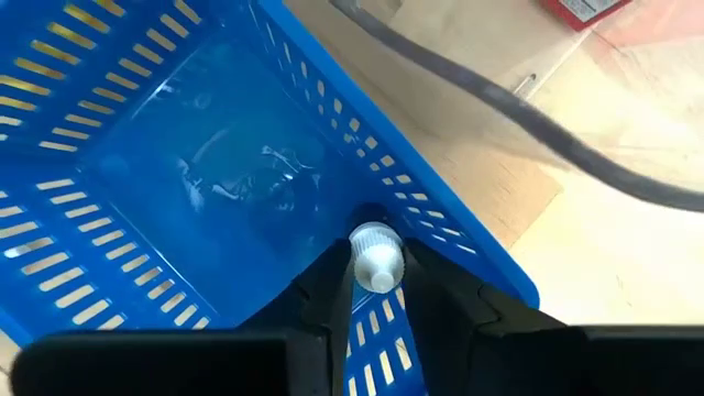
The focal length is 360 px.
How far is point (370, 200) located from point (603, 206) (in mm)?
95

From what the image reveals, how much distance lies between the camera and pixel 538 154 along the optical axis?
5.60 inches

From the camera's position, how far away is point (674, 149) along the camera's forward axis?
0.460ft

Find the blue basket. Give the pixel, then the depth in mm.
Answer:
(166, 165), 145 mm

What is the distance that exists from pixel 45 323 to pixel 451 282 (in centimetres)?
11.4

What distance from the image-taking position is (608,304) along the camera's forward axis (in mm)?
148

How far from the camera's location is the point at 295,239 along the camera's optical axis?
0.480 feet

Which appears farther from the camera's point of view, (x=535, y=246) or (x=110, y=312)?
(x=535, y=246)

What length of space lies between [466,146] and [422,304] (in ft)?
0.265

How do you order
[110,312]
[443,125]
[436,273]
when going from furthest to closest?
[443,125] → [110,312] → [436,273]

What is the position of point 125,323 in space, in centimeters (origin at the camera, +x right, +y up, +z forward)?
(-7.6, -4.3, 12.0)

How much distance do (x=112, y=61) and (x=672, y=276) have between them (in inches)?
9.12

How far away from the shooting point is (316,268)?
0.275 ft

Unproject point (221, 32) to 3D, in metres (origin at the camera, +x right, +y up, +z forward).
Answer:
(-0.049, 0.063, 0.136)

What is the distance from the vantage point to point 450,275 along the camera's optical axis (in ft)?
0.257

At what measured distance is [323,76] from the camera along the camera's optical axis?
8.9 cm

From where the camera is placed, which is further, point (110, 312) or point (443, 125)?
point (443, 125)

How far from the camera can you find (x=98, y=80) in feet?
0.414
